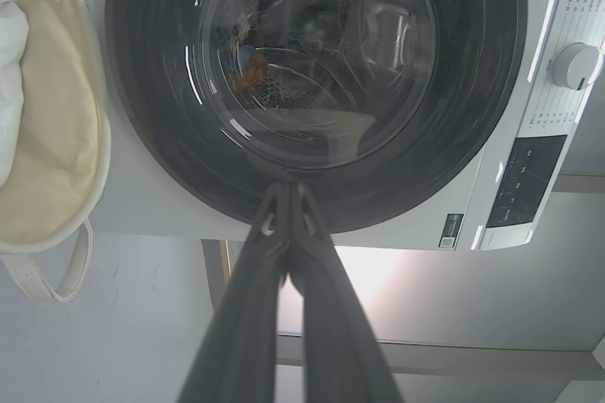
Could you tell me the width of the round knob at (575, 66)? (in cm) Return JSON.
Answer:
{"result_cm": 4.2}
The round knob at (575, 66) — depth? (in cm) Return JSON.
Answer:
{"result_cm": 35.6}
